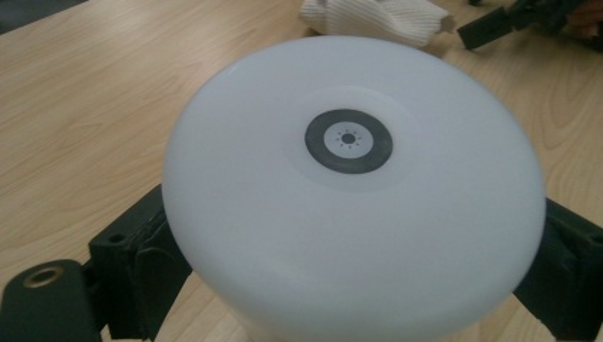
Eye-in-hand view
the spot at x=80, y=257 depth value (mm): 171
larger camera distance the spot at x=501, y=96 or the spot at x=479, y=14: spot at x=479, y=14
more distant of the spot at x=100, y=157 / the spot at x=548, y=50: spot at x=548, y=50
the spot at x=548, y=50 distance from the spot at x=188, y=34 (mm): 355
distance from camera to the spot at x=515, y=83 (mm): 269
sensor-to-spot at x=188, y=34 distance (mm): 305
